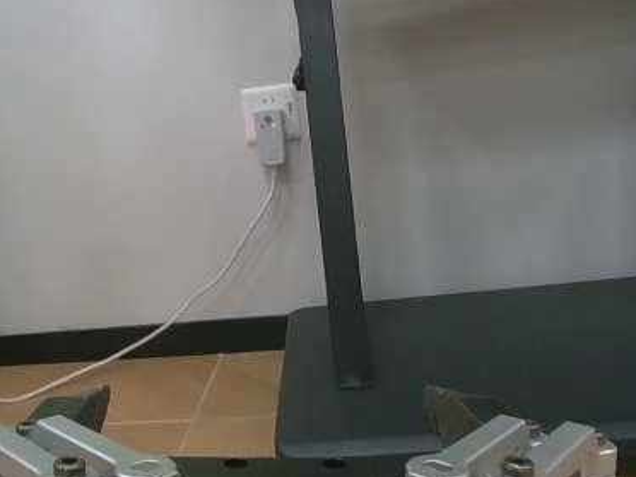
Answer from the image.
[INFO] the wall socket near [253, 100] depth: 1.037 m
[INFO] the wall socket near [253, 100] to the point at [57, 267] dist: 0.449 m
[INFO] real distance the point at [349, 366] to the point at [154, 303]: 0.478 m
[INFO] the point at [243, 382] z-depth: 1.023 m
[INFO] the point at [57, 267] depth estimate: 1.121 m
